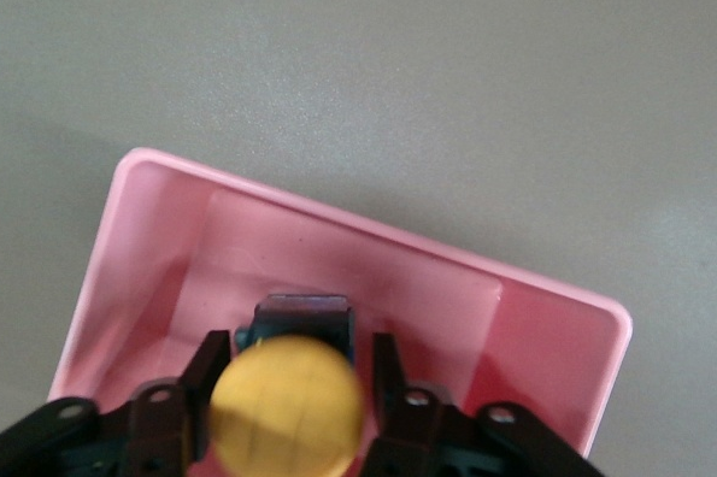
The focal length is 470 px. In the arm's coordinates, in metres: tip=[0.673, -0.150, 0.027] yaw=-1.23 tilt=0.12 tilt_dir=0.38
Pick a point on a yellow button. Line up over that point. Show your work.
Yellow button: pixel (288, 405)
Going straight down, the gripper lands at: (303, 359)
Gap right in the image ≈ -0.001 m
Gap up in the image ≈ 0.006 m (measured parallel to the ground, though from here the point appears below the landing spot)
Image right, in the arm's axes = (cos(yaw), sin(yaw)) = (cos(-1.23), sin(-1.23)) = (0.334, -0.942)
Image up, in the arm's axes = (-sin(yaw), cos(yaw)) = (0.942, 0.334)
Move = gap right × image right + gap up × image up = -0.001 × (0.334, -0.942) + 0.006 × (0.942, 0.334) = (0.005, 0.003) m
Goal = tip + move = (0.673, -0.150) + (0.005, 0.003) = (0.678, -0.147) m
Distance to move = √(0.005² + 0.003²) = 0.006 m
Already lined up (within 0.02 m)? 0.006 < 0.02, so yes
